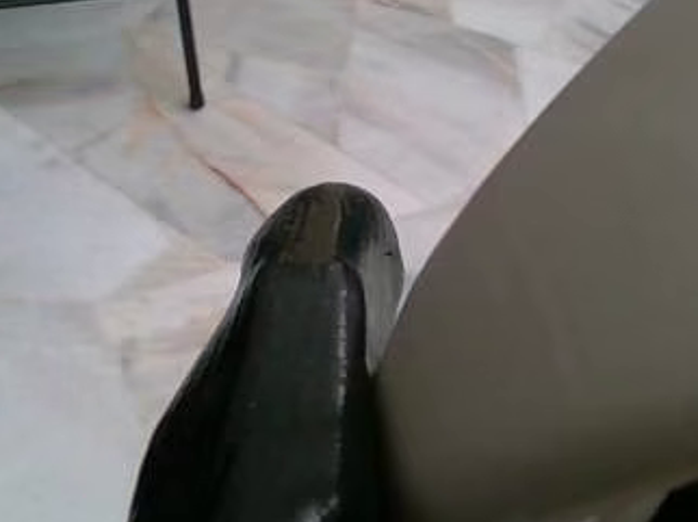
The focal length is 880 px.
Q: Find the depth of point x=105, y=390. Round it. Spell it out.
A: Ninety-two centimetres
Q: Quick check: how far is point x=345, y=154 from point x=105, y=390? Round it. Spell it out.
A: Fifty-three centimetres
Q: i need the depth for point x=425, y=445
Round it. Spell it out.
A: Six centimetres
Q: Judging from the image, how far is point x=660, y=384 from point x=113, y=245? Round it. Spell it out.
A: One hundred five centimetres
Q: I need the actual distance from point x=425, y=445 to point x=16, y=139, not the on-screen one. Round it. Spell it out.
A: One hundred twenty centimetres
Q: Distance of point x=146, y=170 from camera < 250 centimetres?
A: Yes
Q: camera to point x=660, y=384 distance pls
Round it. Spell it out.
A: Six centimetres
Q: Report the depth value at point x=113, y=245. Round it. Spell it out.
A: One hundred six centimetres
